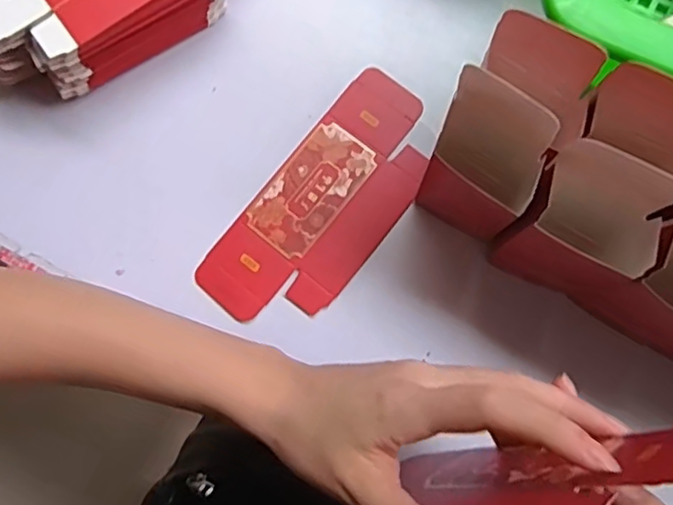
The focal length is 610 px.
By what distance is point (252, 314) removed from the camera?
1.214ft

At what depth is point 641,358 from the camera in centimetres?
36.6

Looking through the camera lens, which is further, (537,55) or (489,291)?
(489,291)

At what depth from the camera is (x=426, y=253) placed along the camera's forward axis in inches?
14.78

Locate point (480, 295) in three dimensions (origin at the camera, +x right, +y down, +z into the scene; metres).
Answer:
(0.088, 0.026, 0.373)

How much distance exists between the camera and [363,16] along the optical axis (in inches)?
15.79

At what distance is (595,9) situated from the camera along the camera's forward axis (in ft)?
0.825

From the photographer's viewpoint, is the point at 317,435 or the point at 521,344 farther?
the point at 521,344

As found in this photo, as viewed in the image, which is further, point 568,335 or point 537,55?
point 568,335

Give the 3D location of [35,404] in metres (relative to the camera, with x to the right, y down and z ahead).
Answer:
(-0.361, 0.180, 0.736)

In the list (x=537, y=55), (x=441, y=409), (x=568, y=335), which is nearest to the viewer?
(x=441, y=409)

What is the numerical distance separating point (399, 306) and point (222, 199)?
129 mm

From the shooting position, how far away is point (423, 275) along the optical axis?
374 mm

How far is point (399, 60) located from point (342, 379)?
0.727ft

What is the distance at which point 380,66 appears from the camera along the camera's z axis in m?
0.392

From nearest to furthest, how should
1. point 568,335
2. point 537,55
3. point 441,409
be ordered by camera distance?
point 441,409 → point 537,55 → point 568,335

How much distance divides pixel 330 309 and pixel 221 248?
7.8 cm

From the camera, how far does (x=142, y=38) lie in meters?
0.363

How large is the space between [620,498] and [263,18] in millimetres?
338

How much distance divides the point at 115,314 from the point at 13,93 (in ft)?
0.639

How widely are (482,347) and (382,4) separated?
235 millimetres

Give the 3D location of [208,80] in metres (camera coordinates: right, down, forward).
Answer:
(-0.085, -0.114, 0.392)

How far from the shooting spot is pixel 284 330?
36.9 centimetres
